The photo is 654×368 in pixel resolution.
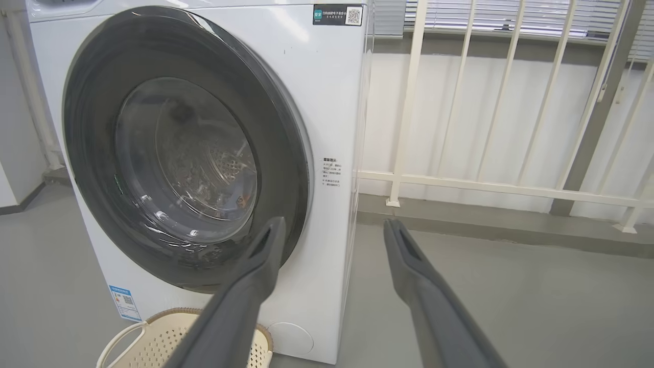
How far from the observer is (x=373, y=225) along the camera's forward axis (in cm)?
110.5

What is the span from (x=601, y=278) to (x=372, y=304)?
0.87 m

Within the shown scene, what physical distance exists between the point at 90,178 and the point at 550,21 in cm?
151.9

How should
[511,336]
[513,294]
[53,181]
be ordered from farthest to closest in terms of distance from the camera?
[53,181] → [513,294] → [511,336]

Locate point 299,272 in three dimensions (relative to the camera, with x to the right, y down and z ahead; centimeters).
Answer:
(-5.3, 16.5, 46.8)

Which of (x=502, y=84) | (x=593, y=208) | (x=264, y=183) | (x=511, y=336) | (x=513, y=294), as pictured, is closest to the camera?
(x=264, y=183)

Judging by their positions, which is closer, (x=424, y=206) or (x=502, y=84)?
(x=502, y=84)

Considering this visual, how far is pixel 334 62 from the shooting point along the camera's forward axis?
0.35 m

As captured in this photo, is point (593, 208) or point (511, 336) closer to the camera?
point (511, 336)

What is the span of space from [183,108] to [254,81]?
0.545 feet

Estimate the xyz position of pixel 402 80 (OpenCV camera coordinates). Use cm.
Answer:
(32.3, -44.6, 106.4)

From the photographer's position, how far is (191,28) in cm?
32.3

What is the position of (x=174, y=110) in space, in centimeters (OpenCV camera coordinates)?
(-25.9, -12.6, 41.7)

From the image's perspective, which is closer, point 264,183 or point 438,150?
point 264,183

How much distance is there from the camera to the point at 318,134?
38.0cm

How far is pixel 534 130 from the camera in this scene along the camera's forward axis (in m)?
1.04

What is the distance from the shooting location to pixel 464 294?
0.78 m

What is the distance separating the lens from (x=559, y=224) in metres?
1.08

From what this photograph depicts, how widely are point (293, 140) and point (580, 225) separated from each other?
4.638ft

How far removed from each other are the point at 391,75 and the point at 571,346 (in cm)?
106.0

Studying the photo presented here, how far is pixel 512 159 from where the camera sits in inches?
43.82

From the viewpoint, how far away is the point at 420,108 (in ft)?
3.63

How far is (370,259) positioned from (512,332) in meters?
0.44
